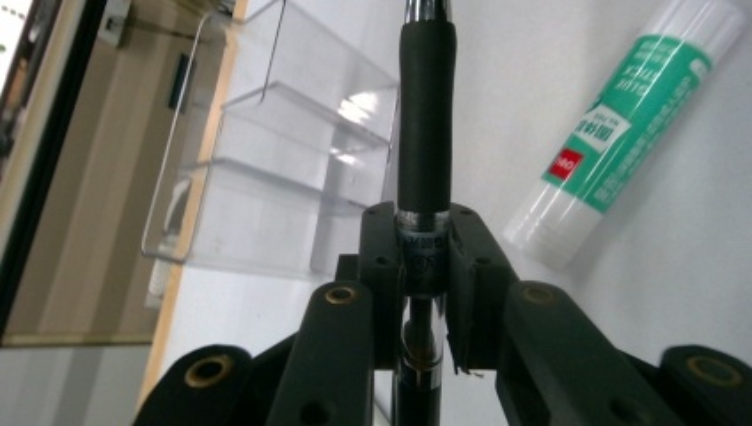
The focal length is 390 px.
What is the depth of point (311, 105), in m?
0.184
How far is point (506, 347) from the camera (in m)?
0.070
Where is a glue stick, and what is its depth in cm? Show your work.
Position in the image: (692, 31)
Endpoints: (595, 103), (652, 146)
Span in the image = √((652 - 595)² + (146 - 103)²) = 71 px
Actual span ≈ 2.3 cm
Depth = focal length · actual span / span in the image = 390 · 2.3 / 71 = 12.6 cm
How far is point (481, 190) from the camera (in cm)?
18.2
